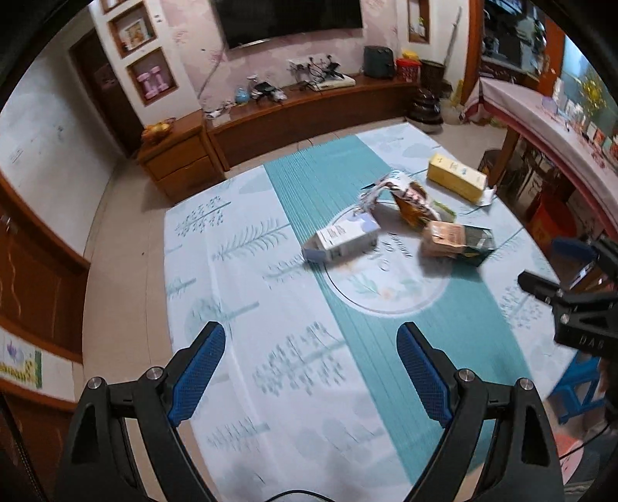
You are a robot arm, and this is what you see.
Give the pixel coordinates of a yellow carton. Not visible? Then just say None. (457,176)
